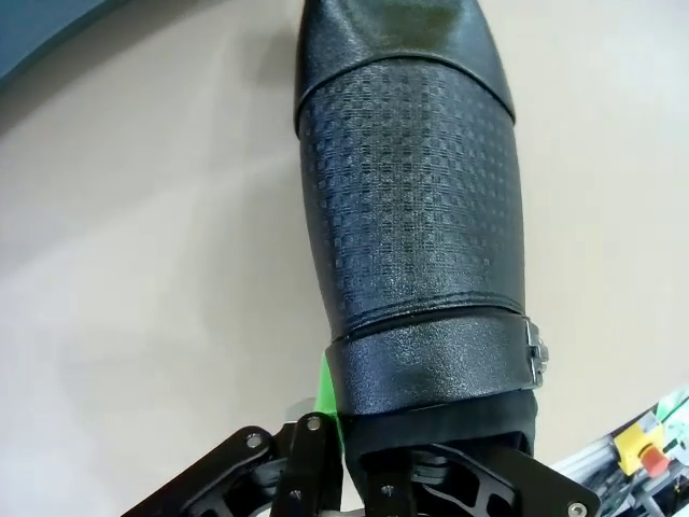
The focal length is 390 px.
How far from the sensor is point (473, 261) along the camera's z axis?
0.342 feet

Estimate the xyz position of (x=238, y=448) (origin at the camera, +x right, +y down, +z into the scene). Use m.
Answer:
(-0.032, 0.055, 0.105)

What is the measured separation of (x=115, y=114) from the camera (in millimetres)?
143

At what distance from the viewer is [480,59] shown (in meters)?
0.116

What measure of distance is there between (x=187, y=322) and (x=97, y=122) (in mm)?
106

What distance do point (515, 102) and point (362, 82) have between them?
8.5cm

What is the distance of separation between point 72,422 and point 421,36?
0.957 feet

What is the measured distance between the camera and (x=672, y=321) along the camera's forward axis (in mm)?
216

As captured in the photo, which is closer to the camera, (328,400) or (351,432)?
(351,432)

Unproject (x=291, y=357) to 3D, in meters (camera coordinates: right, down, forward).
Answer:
(-0.028, 0.047, 0.194)

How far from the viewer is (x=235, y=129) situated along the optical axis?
152 mm

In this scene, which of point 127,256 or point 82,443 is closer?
point 127,256

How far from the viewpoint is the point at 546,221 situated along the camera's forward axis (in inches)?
7.02

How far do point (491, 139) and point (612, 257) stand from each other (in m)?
0.135

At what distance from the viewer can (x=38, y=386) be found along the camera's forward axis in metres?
0.191

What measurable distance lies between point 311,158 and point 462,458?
3.84 inches

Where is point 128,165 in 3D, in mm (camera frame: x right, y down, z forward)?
(-97, -44, 152)

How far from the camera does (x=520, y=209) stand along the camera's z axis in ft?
0.403

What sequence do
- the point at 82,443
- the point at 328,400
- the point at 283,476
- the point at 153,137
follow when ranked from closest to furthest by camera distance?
the point at 283,476
the point at 328,400
the point at 153,137
the point at 82,443

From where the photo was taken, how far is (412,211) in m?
0.106

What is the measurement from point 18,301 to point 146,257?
9.9 cm

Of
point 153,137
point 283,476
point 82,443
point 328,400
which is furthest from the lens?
point 82,443
